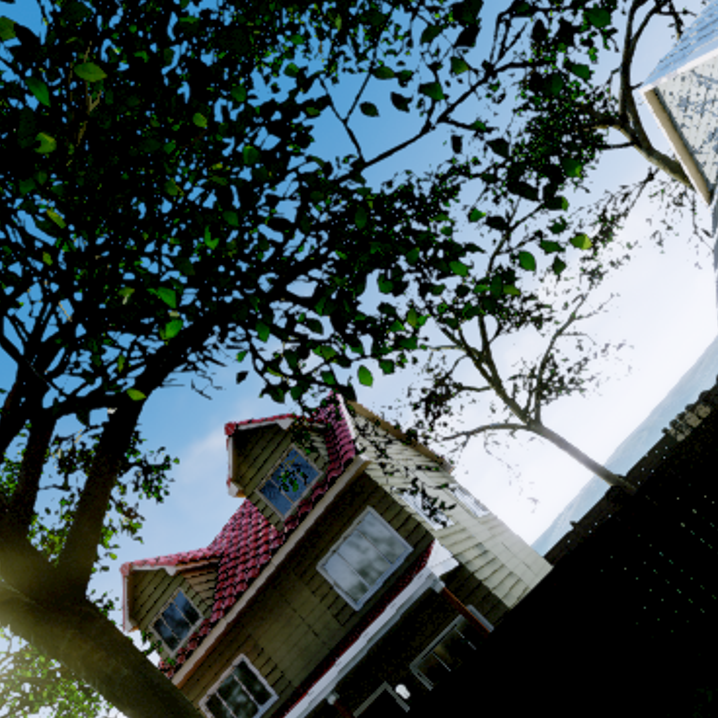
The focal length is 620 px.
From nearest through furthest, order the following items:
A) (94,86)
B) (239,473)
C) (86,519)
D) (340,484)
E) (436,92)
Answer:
(94,86) → (436,92) → (86,519) → (340,484) → (239,473)

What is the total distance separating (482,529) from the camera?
17.4 meters

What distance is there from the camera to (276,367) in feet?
15.9

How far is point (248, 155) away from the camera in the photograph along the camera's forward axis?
378cm

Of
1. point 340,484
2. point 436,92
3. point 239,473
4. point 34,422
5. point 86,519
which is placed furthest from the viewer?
point 239,473

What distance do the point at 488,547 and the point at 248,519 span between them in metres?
6.76

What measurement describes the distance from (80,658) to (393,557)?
9.16 metres

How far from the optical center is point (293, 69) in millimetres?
4199

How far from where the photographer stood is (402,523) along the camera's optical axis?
1362cm

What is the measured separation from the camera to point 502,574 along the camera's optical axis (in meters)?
14.5

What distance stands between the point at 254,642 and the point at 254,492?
370cm

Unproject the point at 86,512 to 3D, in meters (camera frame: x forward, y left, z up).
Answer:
(6.63, 3.10, -1.74)

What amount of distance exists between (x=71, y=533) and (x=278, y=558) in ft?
26.6

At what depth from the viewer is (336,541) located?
1408 cm

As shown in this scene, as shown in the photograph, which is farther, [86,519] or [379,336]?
[86,519]

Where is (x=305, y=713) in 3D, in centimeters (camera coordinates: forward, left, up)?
(1161, 106, -712)

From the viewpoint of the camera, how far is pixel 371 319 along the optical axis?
488 cm

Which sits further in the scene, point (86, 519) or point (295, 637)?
point (295, 637)

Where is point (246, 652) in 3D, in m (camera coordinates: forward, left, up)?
(14.37, 2.77, -7.28)

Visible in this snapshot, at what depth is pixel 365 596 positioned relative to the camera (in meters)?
13.6

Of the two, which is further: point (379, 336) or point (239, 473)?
point (239, 473)

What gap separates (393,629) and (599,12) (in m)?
10.9

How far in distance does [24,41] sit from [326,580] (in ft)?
42.8
